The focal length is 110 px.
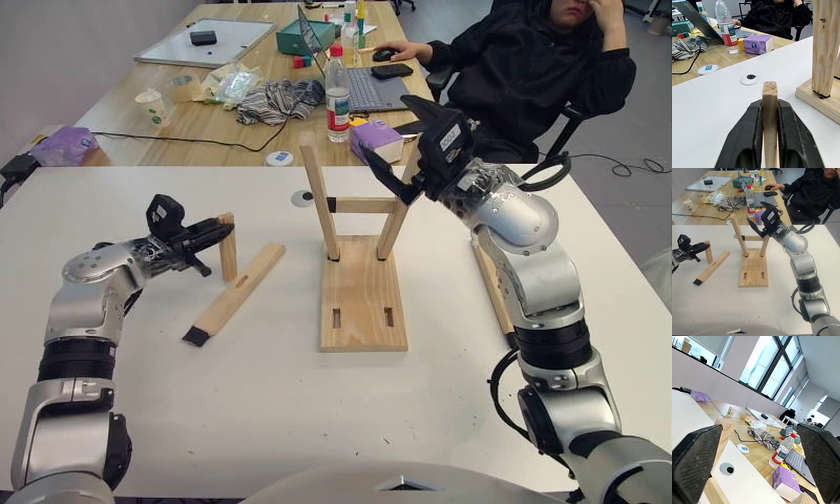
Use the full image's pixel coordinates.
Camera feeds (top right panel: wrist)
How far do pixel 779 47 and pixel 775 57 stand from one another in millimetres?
152

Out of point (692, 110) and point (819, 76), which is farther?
point (692, 110)

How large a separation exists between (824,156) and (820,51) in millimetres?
173

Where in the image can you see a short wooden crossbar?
[770, 101]

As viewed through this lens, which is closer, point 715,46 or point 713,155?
point 713,155

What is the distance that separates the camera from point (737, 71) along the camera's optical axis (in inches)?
15.84

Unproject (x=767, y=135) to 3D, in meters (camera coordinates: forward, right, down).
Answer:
(0.088, 0.010, 0.045)

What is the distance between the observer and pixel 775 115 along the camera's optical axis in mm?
82

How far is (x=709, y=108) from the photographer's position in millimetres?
272

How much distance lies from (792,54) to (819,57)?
0.312m

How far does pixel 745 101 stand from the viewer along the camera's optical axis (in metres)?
0.278

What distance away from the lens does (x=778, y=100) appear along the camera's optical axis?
0.281ft

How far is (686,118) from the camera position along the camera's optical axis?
0.256 m

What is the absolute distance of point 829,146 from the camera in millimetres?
166

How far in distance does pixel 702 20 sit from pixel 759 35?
1.041 ft

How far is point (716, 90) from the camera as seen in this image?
0.325 meters

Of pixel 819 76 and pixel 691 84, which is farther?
pixel 691 84

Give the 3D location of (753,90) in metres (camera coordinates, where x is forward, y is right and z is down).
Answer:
(0.308, -0.007, 0.019)
